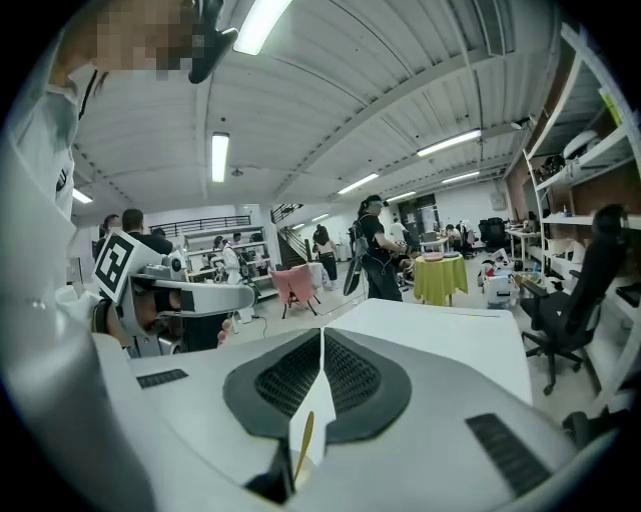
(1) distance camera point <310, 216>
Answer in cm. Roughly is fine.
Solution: Roughly 500 cm from the viewpoint.
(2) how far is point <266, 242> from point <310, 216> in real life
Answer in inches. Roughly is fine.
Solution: Straight line: 70 in.
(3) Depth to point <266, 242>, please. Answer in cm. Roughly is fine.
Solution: Roughly 400 cm from the viewpoint.
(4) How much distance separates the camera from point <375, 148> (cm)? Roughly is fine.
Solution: 274 cm, roughly.
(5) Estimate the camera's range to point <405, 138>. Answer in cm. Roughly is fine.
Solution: It's about 238 cm away.
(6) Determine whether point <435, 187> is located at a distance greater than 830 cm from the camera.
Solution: no
